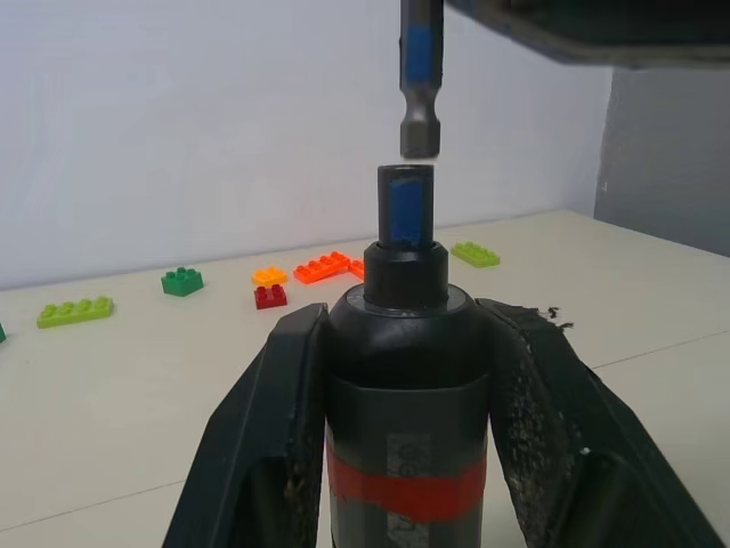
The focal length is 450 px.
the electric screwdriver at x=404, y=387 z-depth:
8.0 centimetres
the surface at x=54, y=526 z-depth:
22.5 centimetres
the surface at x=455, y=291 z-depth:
9.1 centimetres
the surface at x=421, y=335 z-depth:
8.0 centimetres
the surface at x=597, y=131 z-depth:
76.2 centimetres
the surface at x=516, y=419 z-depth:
7.5 centimetres
